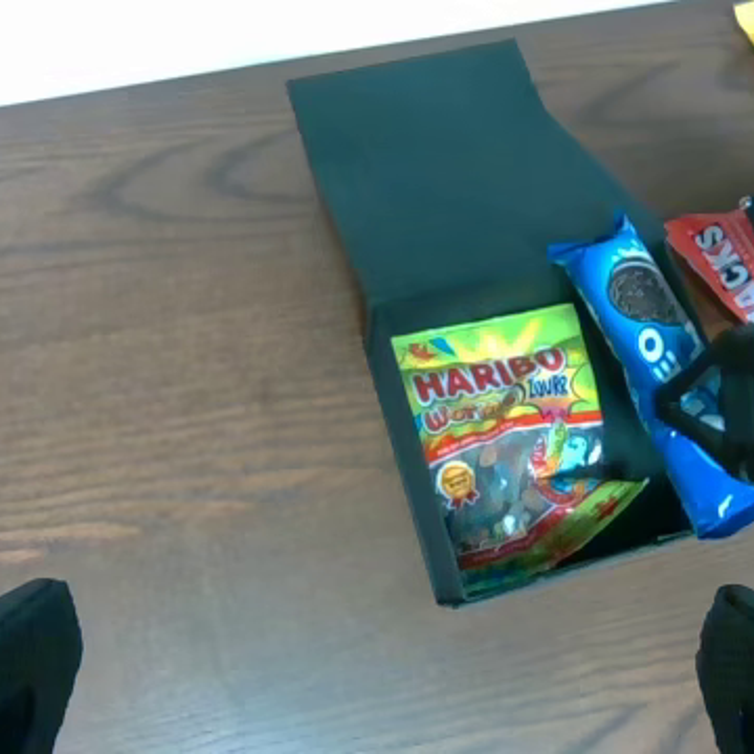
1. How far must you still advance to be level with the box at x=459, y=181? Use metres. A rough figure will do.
The forward distance from the fingertips along the gripper's axis to the box at x=459, y=181 is 0.43 metres.
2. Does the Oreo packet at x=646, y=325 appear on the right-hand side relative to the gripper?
yes
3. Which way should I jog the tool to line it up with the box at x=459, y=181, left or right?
Measured against the claw, the box at x=459, y=181 lies right.
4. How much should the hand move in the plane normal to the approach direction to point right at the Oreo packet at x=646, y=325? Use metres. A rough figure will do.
The alignment correction needed for the Oreo packet at x=646, y=325 in the end effector's frame is 0.14 metres to the right and 0.07 metres down.
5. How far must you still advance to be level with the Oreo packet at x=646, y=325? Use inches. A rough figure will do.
For the fingertips to be even with the Oreo packet at x=646, y=325, the arm must advance 11 inches.
